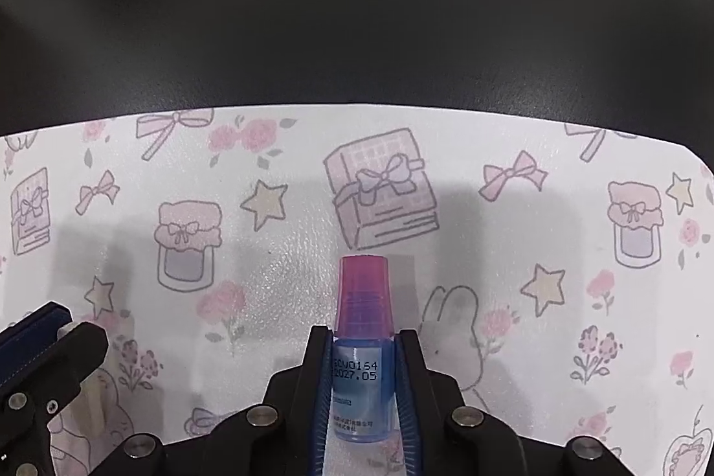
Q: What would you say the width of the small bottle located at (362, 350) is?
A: The small bottle located at (362, 350): about 1.7 cm.
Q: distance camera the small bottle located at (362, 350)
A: About 11.0 cm.
